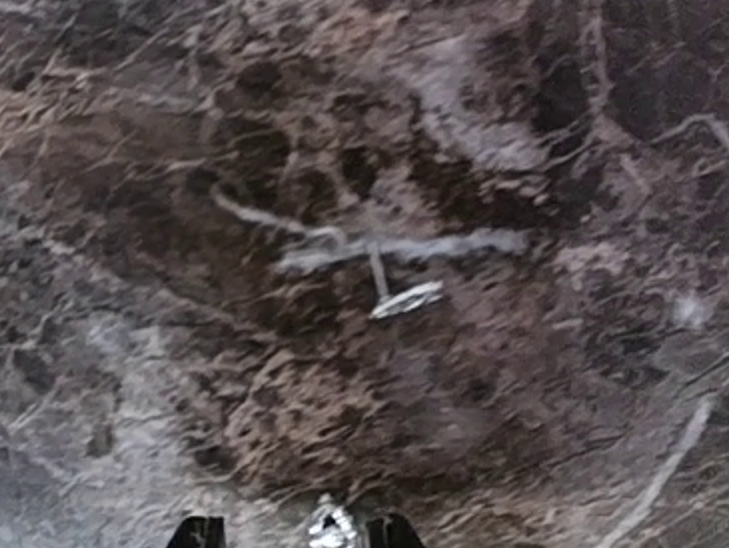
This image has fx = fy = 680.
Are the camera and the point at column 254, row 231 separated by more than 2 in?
yes
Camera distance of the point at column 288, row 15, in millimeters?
Roughly 127 mm from the viewpoint.
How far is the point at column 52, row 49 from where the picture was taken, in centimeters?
Close to 12.6 cm.
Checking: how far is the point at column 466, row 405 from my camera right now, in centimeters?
Looks like 13.2 cm.
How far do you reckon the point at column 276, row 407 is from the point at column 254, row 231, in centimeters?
3.4 cm or so.
